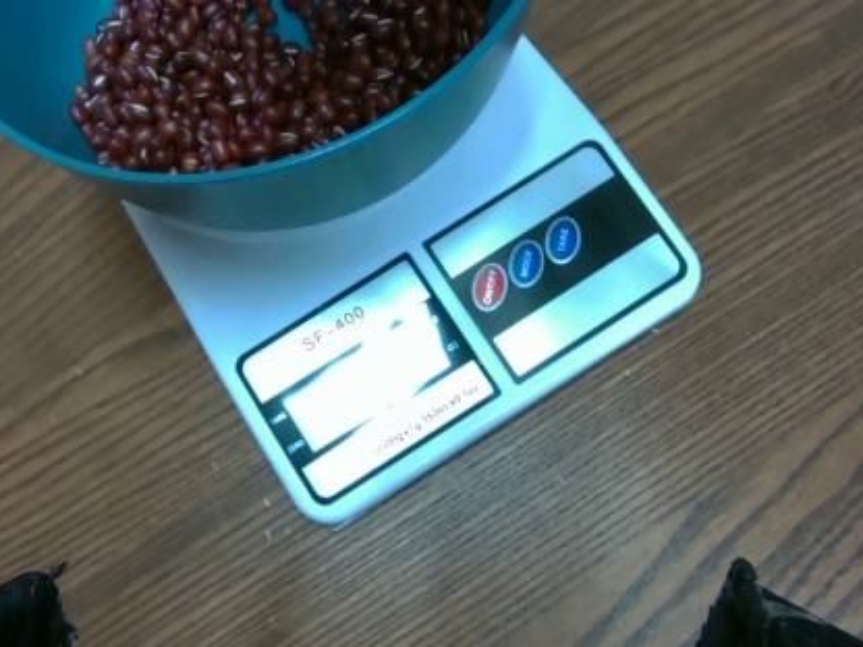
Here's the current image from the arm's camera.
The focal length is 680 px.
TCP correction for the bright-blue bowl at (5, 42)	11.1 cm left, then 7.4 cm up
fingertips → the white scale at (397, 320)	13.3 cm
end effector advance needed to reach the bright-blue bowl at (5, 42)	14.1 cm
